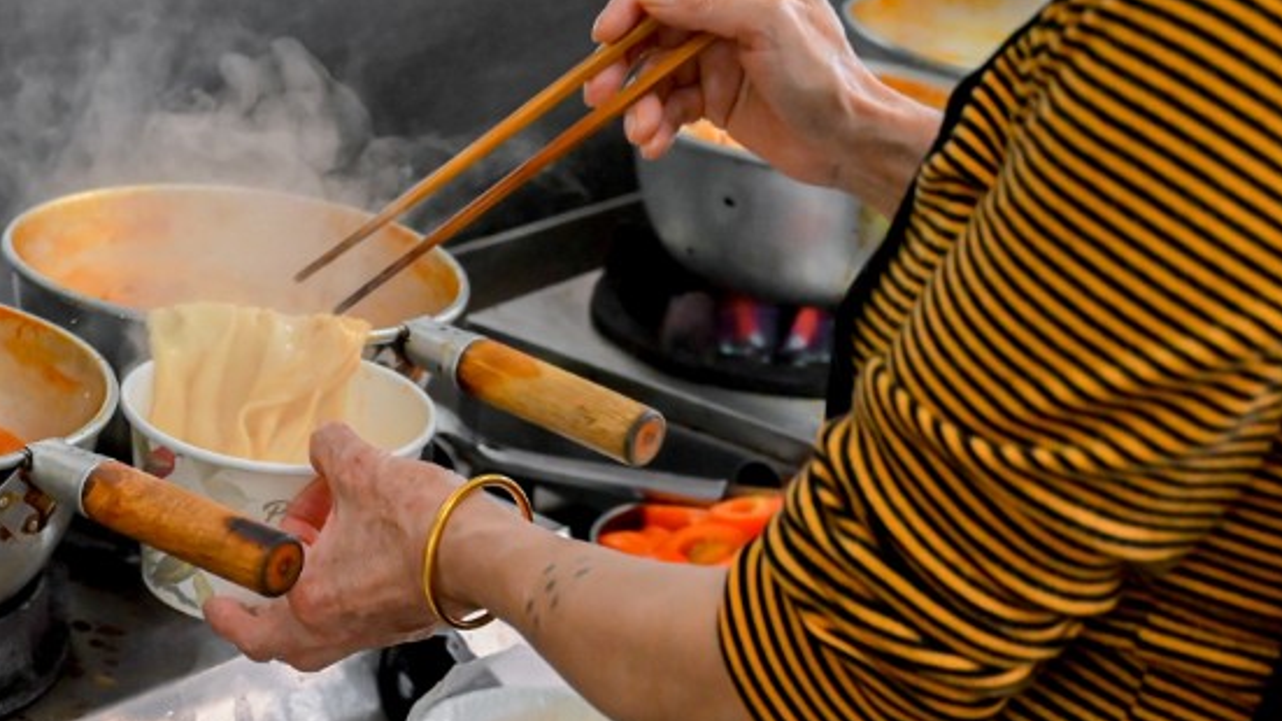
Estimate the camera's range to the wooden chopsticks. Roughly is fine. 175 cm
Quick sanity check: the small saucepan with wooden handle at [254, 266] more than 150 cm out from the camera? Yes
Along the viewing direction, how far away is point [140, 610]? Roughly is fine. 185 cm
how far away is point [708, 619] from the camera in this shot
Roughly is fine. 139 cm
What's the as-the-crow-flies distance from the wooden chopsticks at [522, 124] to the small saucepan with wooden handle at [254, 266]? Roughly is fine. 32 cm
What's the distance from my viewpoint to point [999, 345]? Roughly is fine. 129 cm
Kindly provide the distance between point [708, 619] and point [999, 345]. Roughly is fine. 16 cm
